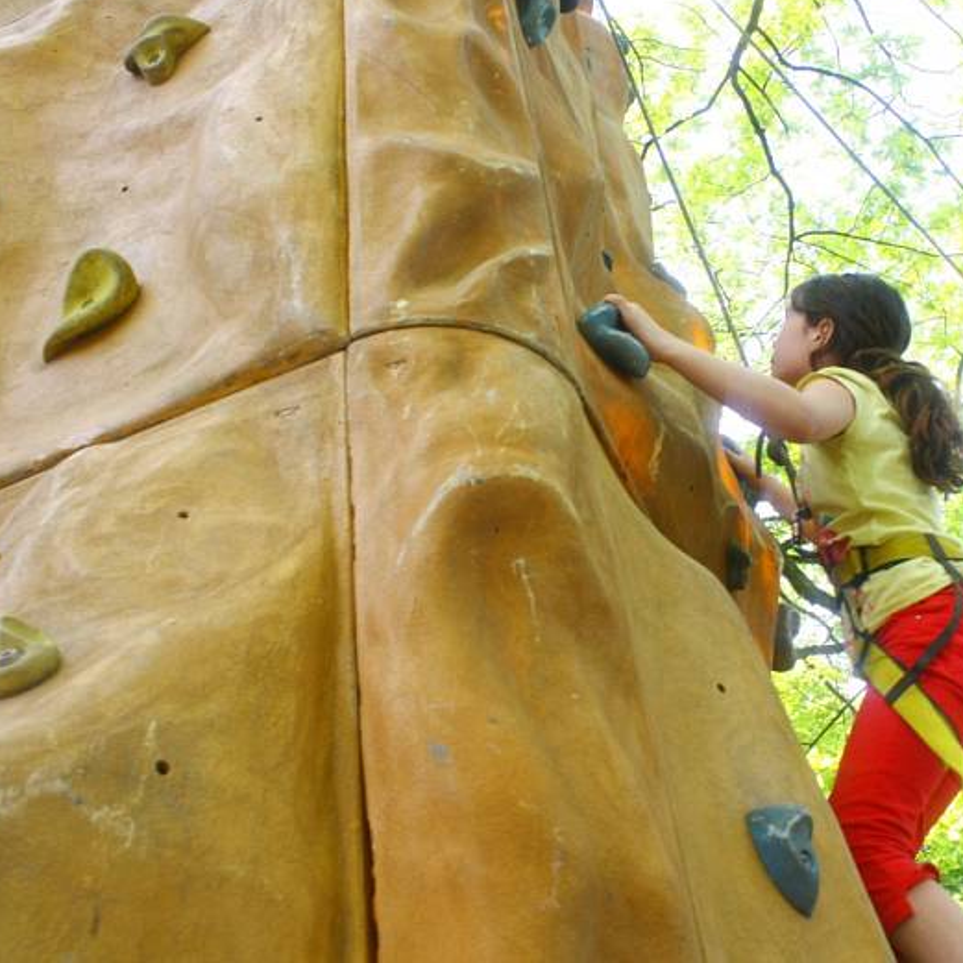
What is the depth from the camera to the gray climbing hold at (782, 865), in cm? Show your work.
Opposite edges: (787, 804), (802, 916)
True size parallel to the image plane ≈ 15.3 cm
Size in pixels = √((802 - 787)² + (916 - 804)²) = 113 px
Focal length ≈ 1260 px
Distance from the camera = focal length · true size / size in pixels = 1260 · 15.3 / 113 = 170.6 cm
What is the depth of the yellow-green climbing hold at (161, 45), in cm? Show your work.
Opposite edges: (190, 17), (136, 78)
True size parallel to the image plane ≈ 14.5 cm
Size in pixels = √((190 - 136)² + (78 - 17)²) = 81 px
Distance from the camera = focal length · true size / size in pixels = 1260 · 14.5 / 81 = 225.6 cm
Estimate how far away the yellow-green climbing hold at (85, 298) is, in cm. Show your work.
Opposite edges: (94, 248), (53, 361)
True size parallel to the image plane ≈ 17.8 cm
Size in pixels = √((94 - 53)² + (361 - 248)²) = 120 px
Distance from the camera = focal length · true size / size in pixels = 1260 · 17.8 / 120 = 186.9 cm
